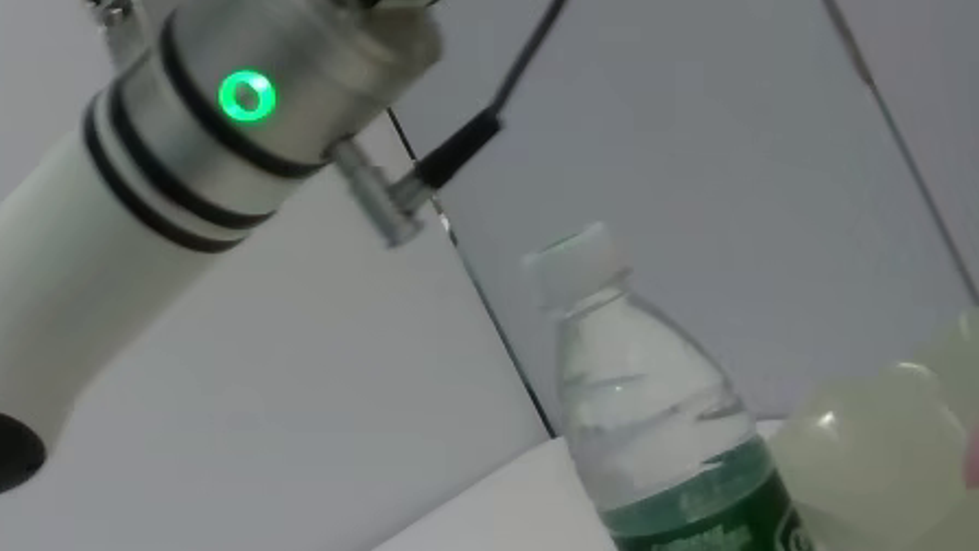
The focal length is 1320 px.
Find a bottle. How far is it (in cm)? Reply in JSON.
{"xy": [674, 466], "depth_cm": 42.3}
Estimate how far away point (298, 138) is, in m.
0.380
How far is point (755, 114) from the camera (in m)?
0.687
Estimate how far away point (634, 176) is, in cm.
78.6
